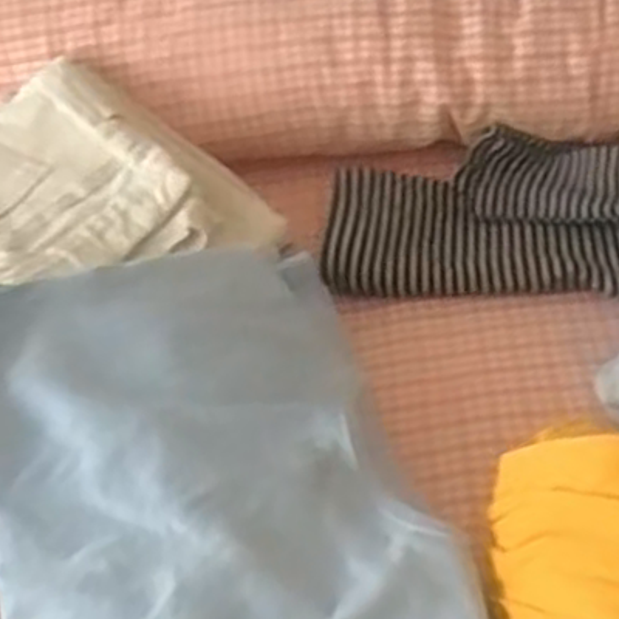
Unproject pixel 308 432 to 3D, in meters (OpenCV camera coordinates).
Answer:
(0.001, 0.064, 0.576)

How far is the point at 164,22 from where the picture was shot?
2.564ft

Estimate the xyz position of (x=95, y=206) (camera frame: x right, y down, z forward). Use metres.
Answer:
(-0.143, -0.070, 0.733)

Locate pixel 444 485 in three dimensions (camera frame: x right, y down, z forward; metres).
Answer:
(0.079, 0.101, 0.629)

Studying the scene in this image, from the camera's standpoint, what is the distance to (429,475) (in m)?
0.635

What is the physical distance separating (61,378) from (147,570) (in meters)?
0.116

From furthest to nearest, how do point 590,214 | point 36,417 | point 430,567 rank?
1. point 590,214
2. point 36,417
3. point 430,567

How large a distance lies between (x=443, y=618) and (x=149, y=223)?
329 millimetres

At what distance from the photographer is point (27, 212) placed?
0.745m

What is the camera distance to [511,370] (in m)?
0.681

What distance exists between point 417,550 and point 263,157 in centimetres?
38.0

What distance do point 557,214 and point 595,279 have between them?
6.3cm

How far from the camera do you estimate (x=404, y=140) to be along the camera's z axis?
797mm

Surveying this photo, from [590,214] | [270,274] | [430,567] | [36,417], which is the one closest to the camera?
[430,567]

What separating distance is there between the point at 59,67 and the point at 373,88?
231 mm

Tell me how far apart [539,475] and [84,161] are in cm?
40.0

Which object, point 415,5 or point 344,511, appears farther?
point 415,5

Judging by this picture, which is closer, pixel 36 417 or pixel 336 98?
pixel 36 417

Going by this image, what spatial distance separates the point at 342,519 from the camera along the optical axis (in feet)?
1.836

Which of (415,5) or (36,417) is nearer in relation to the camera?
(36,417)

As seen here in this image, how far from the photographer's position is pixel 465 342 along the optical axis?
27.56 inches

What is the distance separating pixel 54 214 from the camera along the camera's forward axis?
0.739 meters

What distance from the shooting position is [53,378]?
0.594 meters
